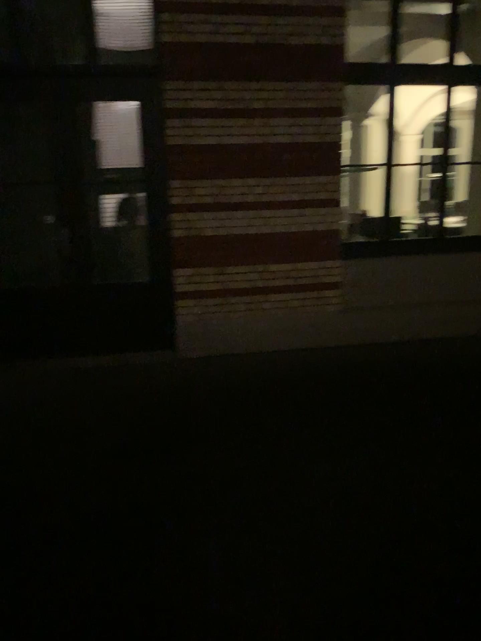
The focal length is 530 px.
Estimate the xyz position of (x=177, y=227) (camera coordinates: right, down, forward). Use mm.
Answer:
(-543, -754, 4676)

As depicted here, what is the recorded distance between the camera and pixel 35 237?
4.69 m

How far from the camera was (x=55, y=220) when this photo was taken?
468 centimetres

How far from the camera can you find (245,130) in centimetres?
455

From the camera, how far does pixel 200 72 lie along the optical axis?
439cm

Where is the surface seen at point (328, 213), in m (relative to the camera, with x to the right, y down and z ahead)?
(0.81, -0.91, 4.82)

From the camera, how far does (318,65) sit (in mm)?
4516

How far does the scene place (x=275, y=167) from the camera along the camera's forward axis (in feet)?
15.3

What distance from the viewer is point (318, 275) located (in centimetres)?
495

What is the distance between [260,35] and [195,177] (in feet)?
4.19

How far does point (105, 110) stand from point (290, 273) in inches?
84.6

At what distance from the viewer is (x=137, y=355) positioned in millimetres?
4906

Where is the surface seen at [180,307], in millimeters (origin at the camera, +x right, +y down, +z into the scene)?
(-536, -50, 4816)

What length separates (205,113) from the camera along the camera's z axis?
448cm
